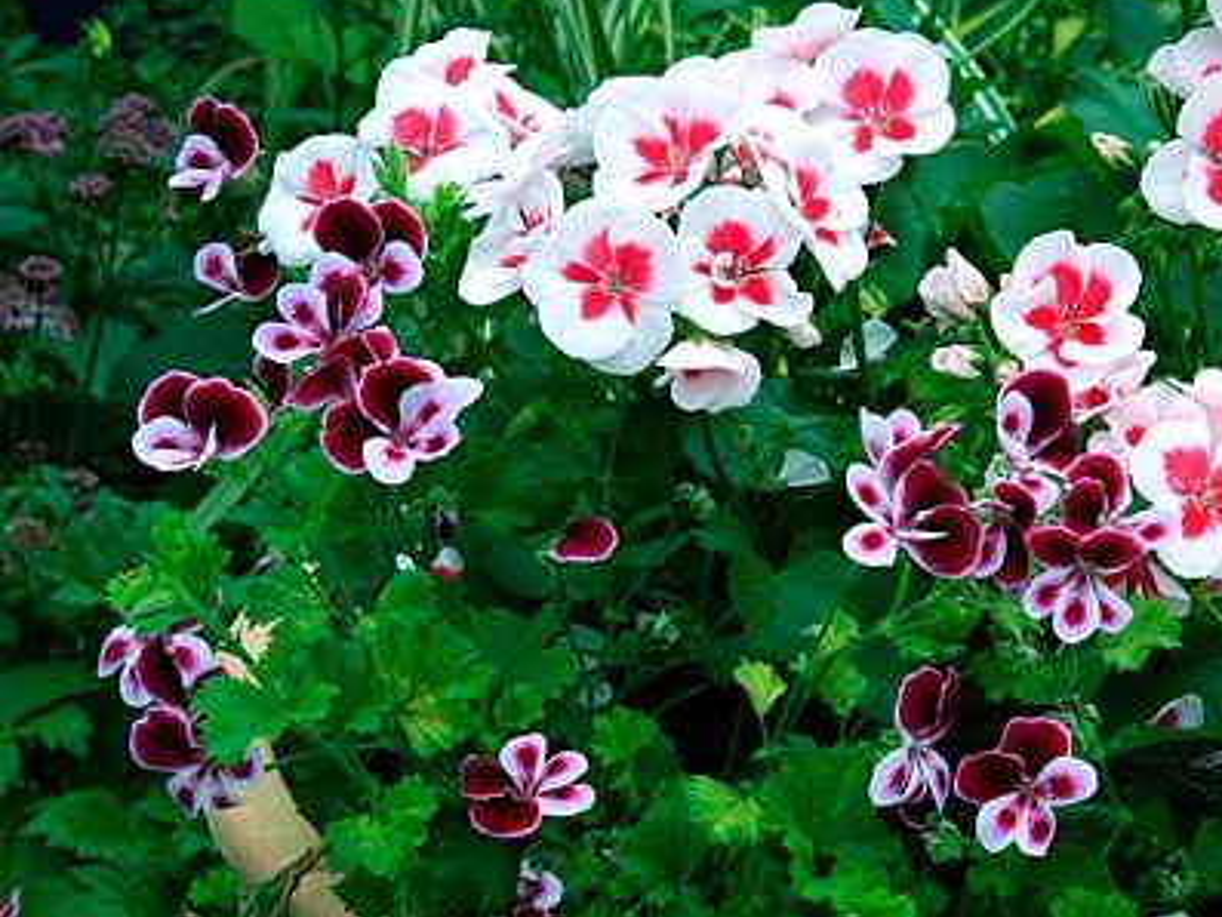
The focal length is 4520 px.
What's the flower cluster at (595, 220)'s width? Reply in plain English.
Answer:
Something like 0.7 ft.
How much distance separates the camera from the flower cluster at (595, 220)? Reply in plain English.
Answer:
Looks like 4.2 ft.
